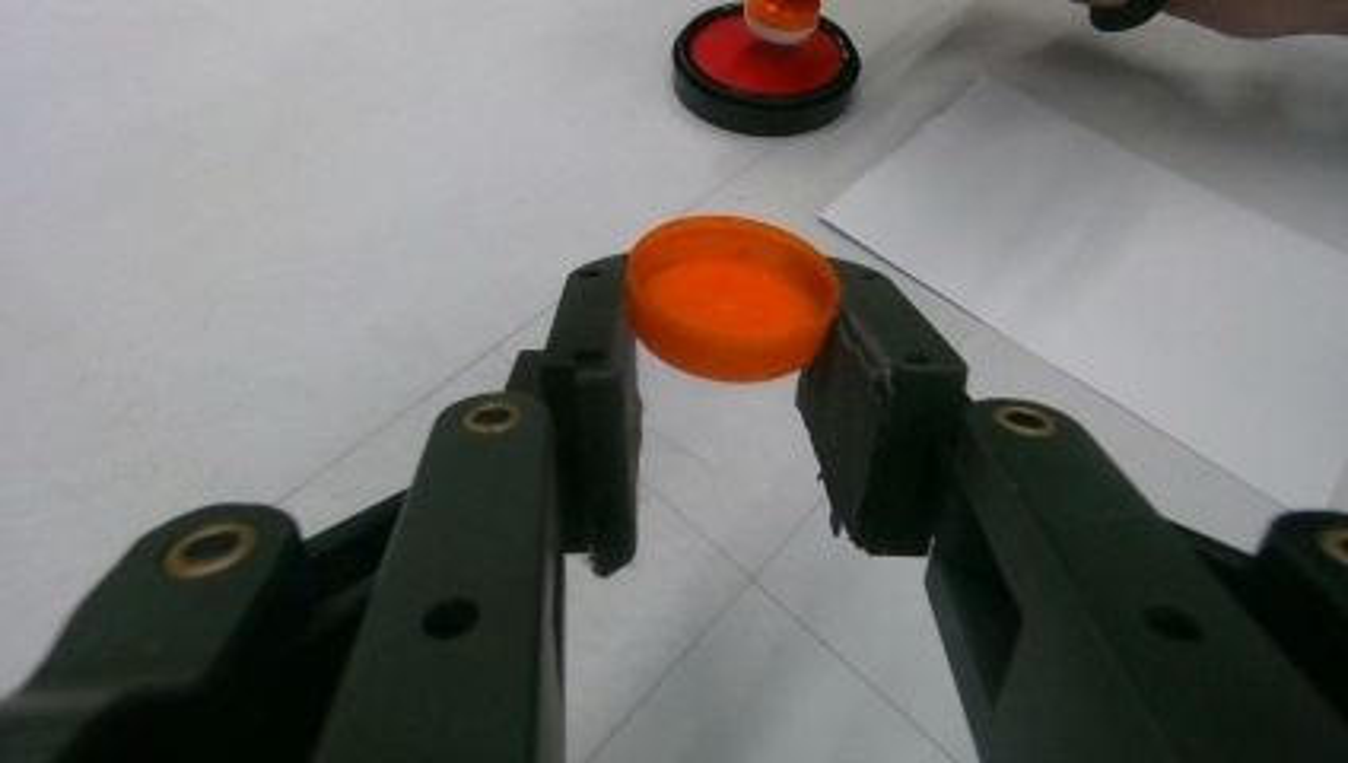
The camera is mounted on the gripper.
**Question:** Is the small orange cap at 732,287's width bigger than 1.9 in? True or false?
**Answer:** False

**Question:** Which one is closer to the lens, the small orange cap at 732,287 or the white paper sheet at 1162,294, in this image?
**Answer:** The small orange cap

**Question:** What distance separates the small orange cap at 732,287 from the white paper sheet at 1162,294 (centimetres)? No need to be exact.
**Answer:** 17 cm

